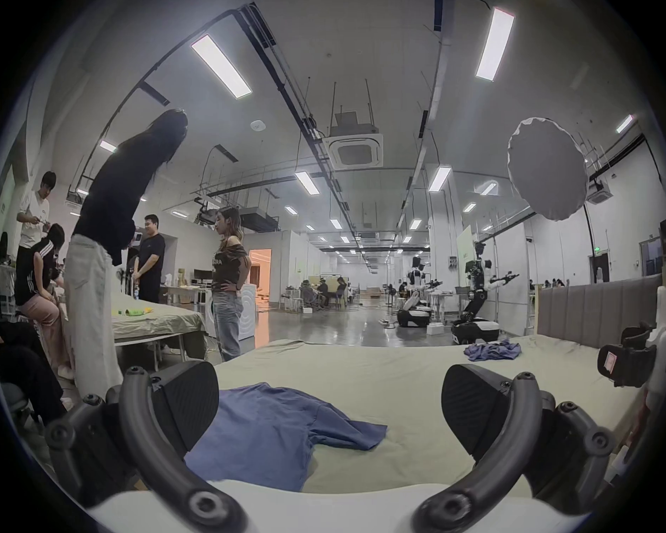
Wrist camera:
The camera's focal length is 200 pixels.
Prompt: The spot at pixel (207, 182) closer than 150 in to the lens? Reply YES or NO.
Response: NO

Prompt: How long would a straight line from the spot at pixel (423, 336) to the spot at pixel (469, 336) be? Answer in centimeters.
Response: approx. 103.3 cm

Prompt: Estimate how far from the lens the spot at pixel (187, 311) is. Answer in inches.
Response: approx. 56.2 in

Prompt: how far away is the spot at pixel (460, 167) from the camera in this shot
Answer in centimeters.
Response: approx. 585.0 cm

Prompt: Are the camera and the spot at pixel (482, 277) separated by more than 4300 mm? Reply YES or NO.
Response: NO

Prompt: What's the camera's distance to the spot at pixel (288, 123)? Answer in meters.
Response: approx. 4.559 m

